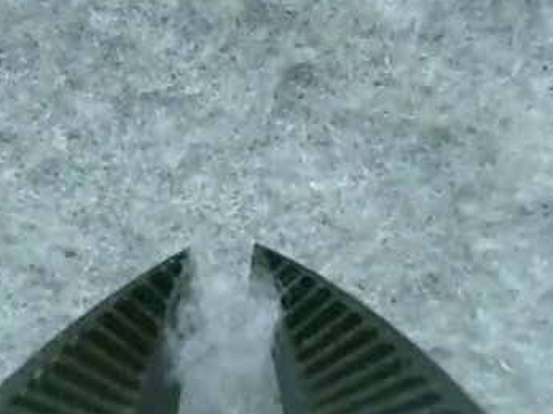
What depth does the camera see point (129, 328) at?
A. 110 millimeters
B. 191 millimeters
A
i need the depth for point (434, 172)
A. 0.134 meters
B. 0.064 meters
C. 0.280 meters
A
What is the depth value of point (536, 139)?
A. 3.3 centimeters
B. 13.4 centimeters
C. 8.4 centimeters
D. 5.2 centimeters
B
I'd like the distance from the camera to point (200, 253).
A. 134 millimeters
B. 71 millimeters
A
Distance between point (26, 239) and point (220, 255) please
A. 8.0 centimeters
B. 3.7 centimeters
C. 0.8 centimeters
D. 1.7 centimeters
B
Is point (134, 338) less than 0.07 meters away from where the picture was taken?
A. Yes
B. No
B
